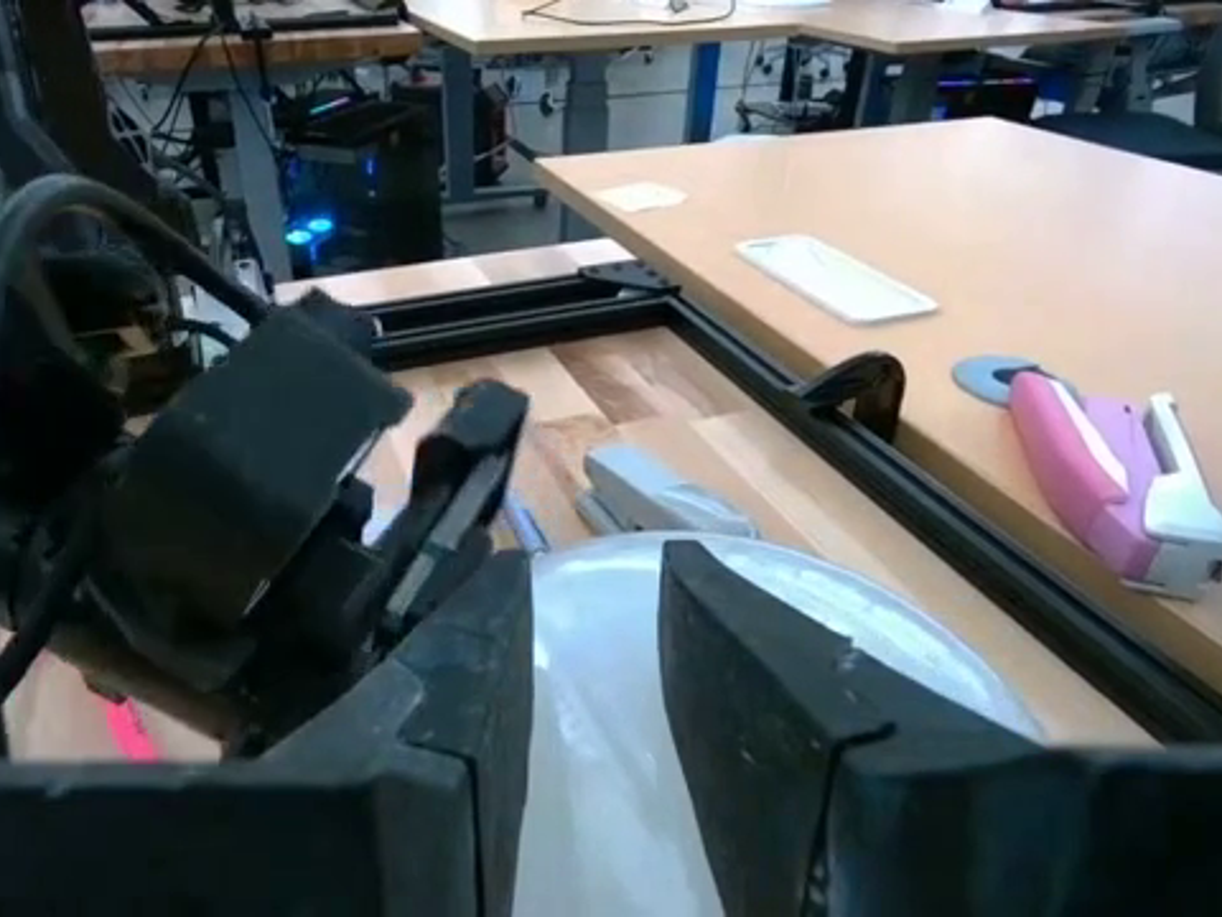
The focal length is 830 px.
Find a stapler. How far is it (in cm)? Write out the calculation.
Location: (1106, 447)
Edge pixels: (1054, 509), (1189, 449)
Span in the image = sqrt((1189 - 1054)^2 + (509 - 449)^2) = 148 px
True span: about 7.6 cm
Distance from the camera = focal length * true span / span in the image = 830 * 7.6 / 148 = 42.6 cm
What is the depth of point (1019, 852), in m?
0.041
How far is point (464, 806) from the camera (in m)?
0.059
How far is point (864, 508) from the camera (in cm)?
42.7
